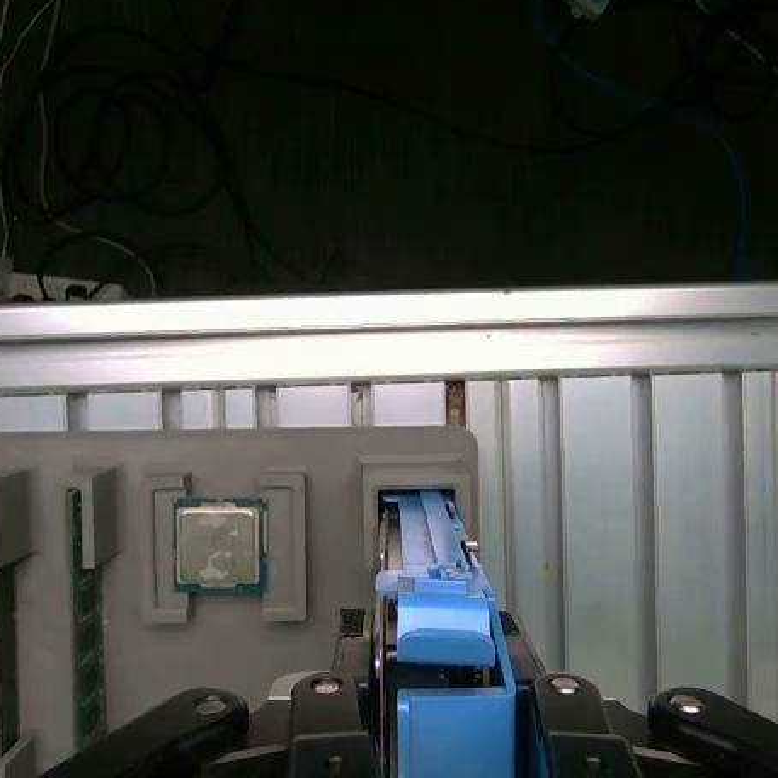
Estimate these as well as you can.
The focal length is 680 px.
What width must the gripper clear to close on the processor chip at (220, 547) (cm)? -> 3.6
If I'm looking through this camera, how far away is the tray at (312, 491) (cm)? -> 27.6
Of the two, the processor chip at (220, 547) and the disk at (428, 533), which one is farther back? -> processor chip
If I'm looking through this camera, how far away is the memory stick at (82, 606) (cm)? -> 25.7
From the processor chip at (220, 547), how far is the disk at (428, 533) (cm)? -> 10.7
